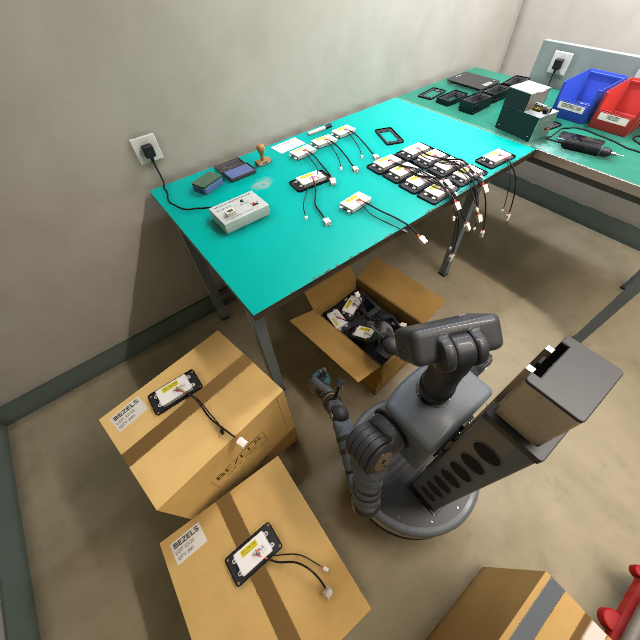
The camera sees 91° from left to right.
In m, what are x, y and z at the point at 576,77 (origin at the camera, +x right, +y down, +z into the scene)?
(1.096, -1.037, 1.344)

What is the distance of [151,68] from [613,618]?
209.6 cm

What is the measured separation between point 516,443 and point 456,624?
774 millimetres

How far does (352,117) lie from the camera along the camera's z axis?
4.818ft

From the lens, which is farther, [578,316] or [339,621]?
[578,316]

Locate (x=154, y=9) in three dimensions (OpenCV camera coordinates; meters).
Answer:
(-0.471, -0.884, 0.895)

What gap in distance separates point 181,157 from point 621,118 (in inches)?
67.03

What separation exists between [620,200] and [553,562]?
2008 mm

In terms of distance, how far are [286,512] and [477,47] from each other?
2.48m

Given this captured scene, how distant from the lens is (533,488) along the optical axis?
1.19 metres

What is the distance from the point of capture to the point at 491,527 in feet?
3.67

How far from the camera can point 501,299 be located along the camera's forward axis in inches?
68.50

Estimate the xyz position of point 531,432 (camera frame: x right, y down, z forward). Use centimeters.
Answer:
(31.0, 16.5, 46.1)

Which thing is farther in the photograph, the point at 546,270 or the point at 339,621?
the point at 546,270

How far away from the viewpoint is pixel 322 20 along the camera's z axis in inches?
46.70

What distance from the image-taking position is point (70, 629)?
1.00m

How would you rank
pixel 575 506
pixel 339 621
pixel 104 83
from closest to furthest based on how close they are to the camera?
pixel 339 621
pixel 104 83
pixel 575 506

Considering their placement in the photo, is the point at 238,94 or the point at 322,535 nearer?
the point at 322,535

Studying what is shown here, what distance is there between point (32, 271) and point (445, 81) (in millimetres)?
2114

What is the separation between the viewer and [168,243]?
1358mm

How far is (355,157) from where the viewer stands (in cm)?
124.0

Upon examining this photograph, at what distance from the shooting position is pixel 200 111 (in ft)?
3.69

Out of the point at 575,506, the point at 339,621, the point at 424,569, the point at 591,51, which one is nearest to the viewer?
the point at 339,621
